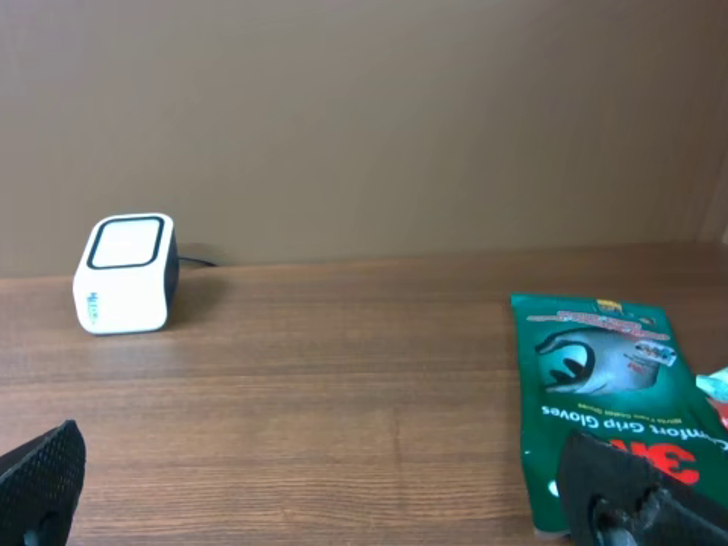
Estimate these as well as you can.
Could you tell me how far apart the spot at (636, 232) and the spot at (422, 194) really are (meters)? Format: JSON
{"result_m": 0.29}

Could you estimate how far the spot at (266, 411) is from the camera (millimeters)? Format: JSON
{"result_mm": 379}

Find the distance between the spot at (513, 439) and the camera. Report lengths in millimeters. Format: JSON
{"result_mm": 356}

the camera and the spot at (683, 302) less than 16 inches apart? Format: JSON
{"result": false}

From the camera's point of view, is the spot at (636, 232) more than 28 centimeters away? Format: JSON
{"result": true}

